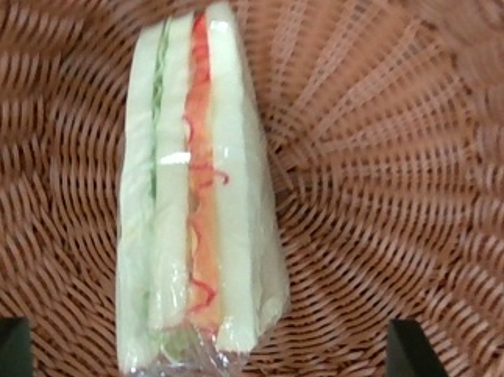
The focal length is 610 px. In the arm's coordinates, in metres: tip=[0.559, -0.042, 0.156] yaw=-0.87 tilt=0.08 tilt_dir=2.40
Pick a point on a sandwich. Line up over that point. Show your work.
Sandwich: at (191, 204)
Where the gripper would land: (231, 266)
Offset right in the picture ≈ -0.016 m
Offset up in the picture ≈ 0.017 m
Picture right, in the arm's axes = (cos(yaw), sin(yaw)) = (cos(-0.87), sin(-0.87)) = (0.645, -0.764)
Picture up, in the arm's axes = (-sin(yaw), cos(yaw)) = (0.764, 0.645)
Move = offset right * picture right + offset up * picture up = -0.016 * (0.645, -0.764) + 0.017 * (0.764, 0.645) = (0.003, 0.023) m
Goal = tip + move = (0.559, -0.042) + (0.003, 0.023) = (0.562, -0.019) m
Distance to move = sqrt(0.003^2 + 0.023^2) = 0.023 m
Already lined up (within 0.02 m)? 0.023 >= 0.02, so no
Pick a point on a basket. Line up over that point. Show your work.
Basket: at (442, 142)
Where the gripper would land: (231, 266)
Offset right in the picture ≈ 0.092 m
Offset up in the picture ≈ 0.023 m
Picture right, in the arm's axes = (cos(yaw), sin(yaw)) = (cos(-0.87), sin(-0.87)) = (0.645, -0.764)
Picture up, in the arm's axes = (-sin(yaw), cos(yaw)) = (0.764, 0.645)
Move = offset right * picture right + offset up * picture up = 0.092 * (0.645, -0.764) + 0.023 * (0.764, 0.645) = (0.077, -0.055) m
Goal = tip + move = (0.559, -0.042) + (0.077, -0.055) = (0.636, -0.097) m
Distance to move = sqrt(0.077^2 + (-0.055)^2) = 0.095 m
Already lined up (within 0.02 m)? 0.095 >= 0.02, so no
